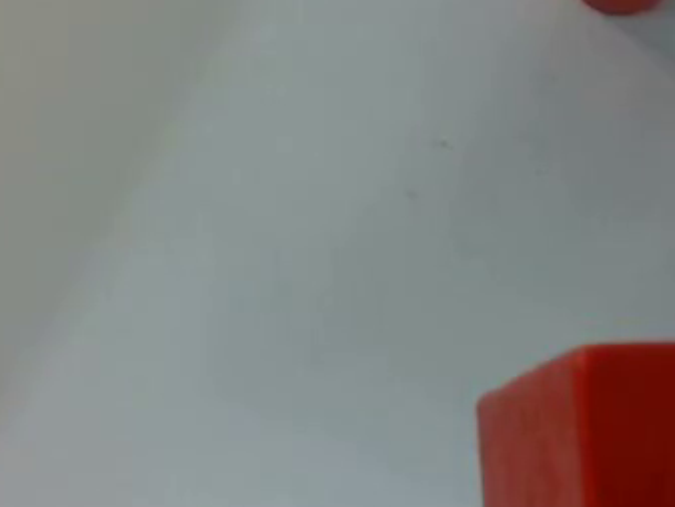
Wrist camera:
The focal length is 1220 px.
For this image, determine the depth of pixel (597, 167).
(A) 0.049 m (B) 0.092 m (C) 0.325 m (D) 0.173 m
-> (C)
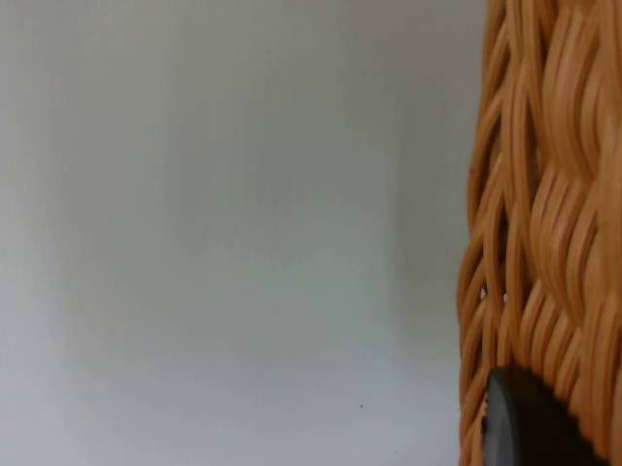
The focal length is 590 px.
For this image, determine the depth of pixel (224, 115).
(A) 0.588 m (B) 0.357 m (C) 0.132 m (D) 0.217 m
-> (D)
